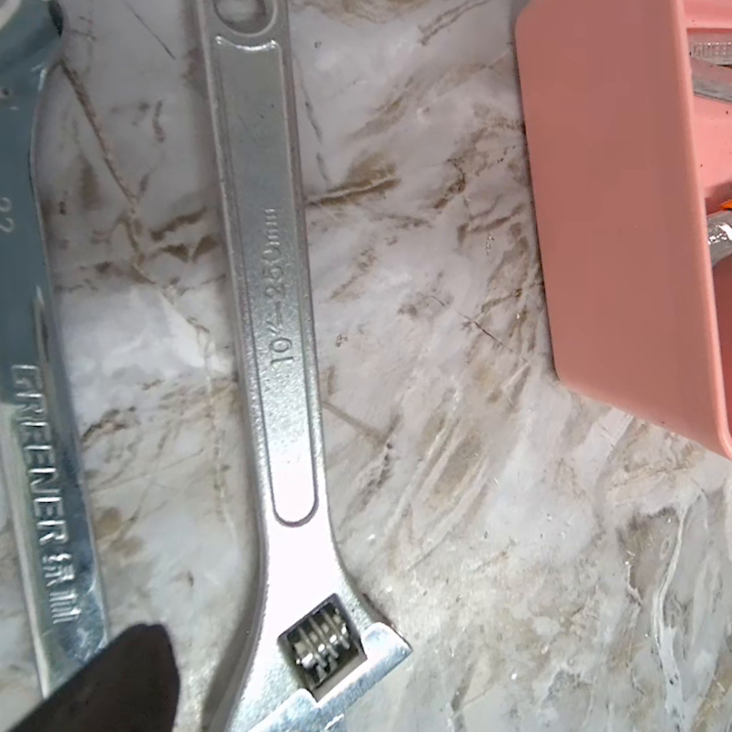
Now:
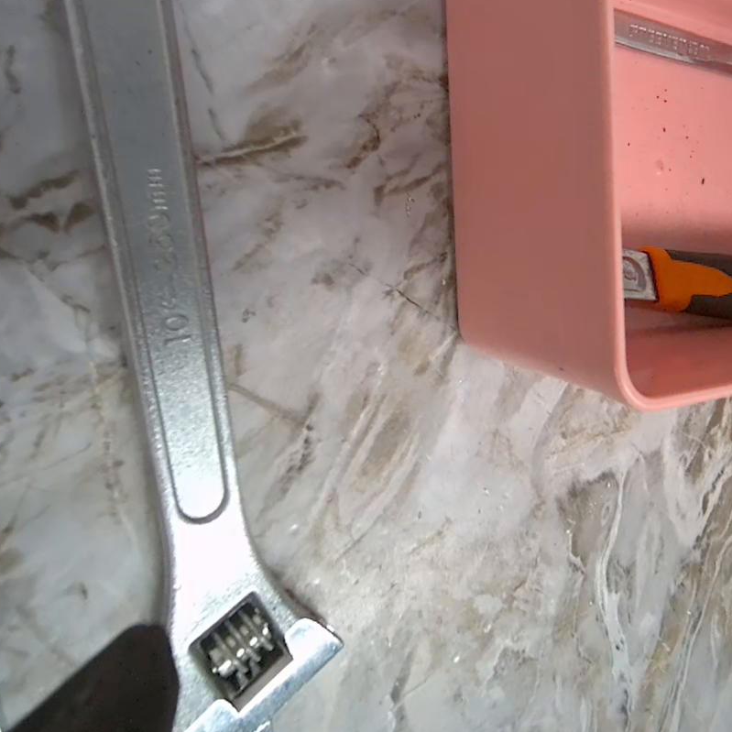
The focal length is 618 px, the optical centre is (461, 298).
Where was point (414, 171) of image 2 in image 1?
[495, 212]
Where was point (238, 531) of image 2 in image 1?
[325, 536]
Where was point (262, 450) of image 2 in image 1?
[347, 464]
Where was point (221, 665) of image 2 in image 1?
[304, 657]
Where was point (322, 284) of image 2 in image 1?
[407, 314]
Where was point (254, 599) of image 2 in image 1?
[335, 600]
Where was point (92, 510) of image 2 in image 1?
[202, 507]
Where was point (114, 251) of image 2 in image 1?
[233, 280]
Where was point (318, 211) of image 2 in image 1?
[406, 247]
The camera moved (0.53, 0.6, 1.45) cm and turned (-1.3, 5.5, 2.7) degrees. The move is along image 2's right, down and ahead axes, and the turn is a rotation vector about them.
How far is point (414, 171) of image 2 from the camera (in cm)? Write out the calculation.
Match in image 1: (495, 212)
Lens distortion: small, but non-square pixels can throw off triangulation
Estimated depth ≈ 21.0 cm
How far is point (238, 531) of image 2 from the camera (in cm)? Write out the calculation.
Match in image 1: (325, 536)
Lens distortion: small, but non-square pixels can throw off triangulation
Estimated depth ≈ 16.8 cm
